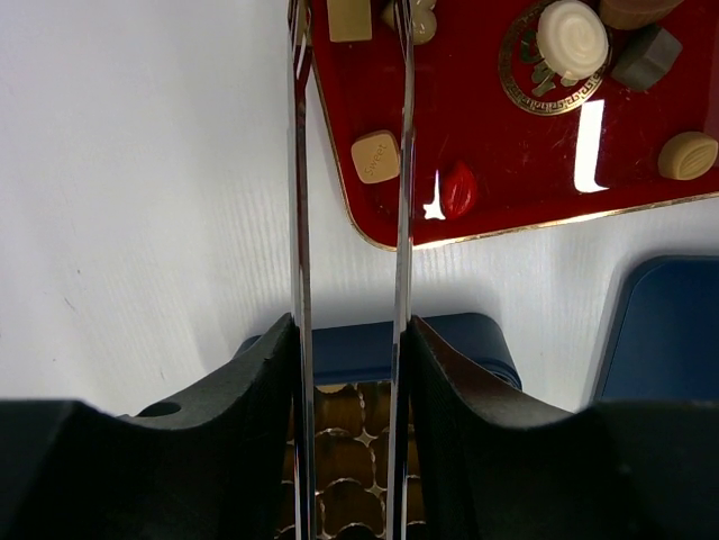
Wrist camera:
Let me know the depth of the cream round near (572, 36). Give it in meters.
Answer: Roughly 0.205m.
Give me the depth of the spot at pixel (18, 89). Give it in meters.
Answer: Roughly 0.256m.
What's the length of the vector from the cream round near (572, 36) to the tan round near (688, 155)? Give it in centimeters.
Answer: Roughly 8.5cm.
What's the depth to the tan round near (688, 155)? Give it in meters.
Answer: Roughly 0.220m.
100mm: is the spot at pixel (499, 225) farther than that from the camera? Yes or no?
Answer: Yes.
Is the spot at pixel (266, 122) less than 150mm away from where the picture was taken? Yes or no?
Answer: No.
